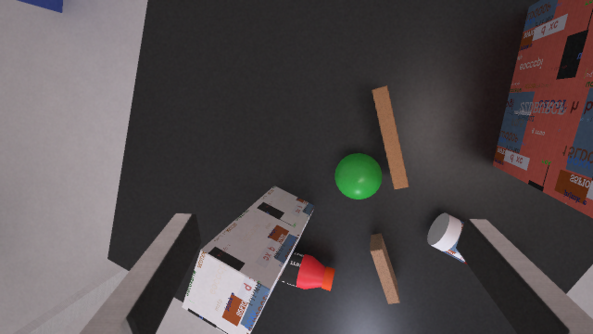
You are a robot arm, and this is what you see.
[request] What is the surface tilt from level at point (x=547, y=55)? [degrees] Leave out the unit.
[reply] 90
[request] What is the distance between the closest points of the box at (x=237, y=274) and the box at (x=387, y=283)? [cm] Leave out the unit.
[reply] 8.6
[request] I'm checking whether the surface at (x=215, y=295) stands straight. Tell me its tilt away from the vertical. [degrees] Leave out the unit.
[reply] 90
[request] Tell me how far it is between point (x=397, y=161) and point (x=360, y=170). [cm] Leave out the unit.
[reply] 4.0
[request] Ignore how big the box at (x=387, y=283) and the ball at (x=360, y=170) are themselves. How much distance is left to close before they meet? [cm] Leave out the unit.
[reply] 6.4
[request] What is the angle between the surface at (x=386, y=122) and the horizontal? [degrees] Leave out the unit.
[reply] 0
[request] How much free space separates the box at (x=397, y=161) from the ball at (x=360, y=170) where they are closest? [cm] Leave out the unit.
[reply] 1.0
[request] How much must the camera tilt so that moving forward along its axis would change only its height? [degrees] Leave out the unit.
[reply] 20
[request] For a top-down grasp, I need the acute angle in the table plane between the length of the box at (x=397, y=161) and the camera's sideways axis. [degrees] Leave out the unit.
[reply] 74
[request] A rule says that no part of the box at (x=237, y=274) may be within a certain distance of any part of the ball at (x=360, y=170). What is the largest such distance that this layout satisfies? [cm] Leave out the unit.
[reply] 5.3
